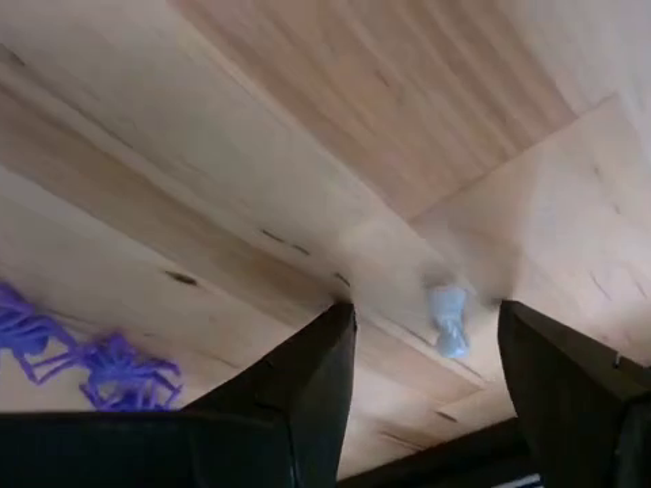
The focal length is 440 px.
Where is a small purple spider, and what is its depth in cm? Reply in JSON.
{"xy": [125, 373], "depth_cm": 12.0}
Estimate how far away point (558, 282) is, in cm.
11.1
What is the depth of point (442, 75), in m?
0.071
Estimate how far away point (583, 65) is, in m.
0.072
